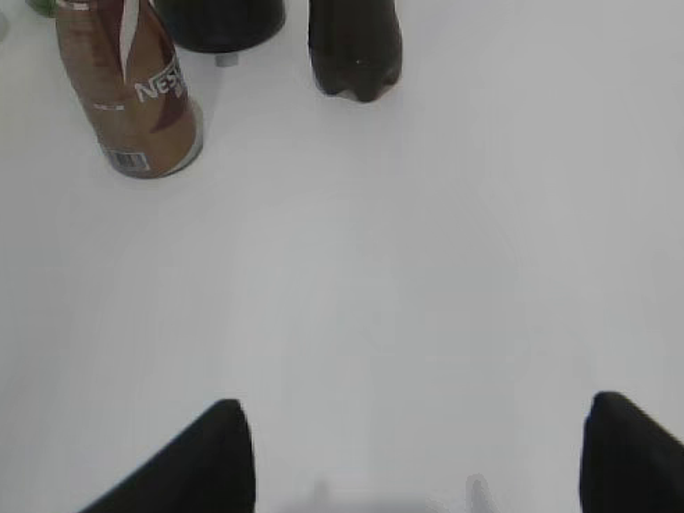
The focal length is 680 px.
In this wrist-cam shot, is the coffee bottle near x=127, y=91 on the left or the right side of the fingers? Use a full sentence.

Relative to the end effector, the coffee bottle near x=127, y=91 falls on the left.

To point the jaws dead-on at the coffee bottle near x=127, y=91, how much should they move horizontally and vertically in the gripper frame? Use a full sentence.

The alignment correction needed for the coffee bottle near x=127, y=91 in the gripper's frame is 14.3 centimetres left and 3.0 centimetres up.

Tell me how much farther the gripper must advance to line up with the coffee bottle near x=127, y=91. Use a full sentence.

The axial distance from the jaws to the coffee bottle near x=127, y=91 is 26.6 centimetres.

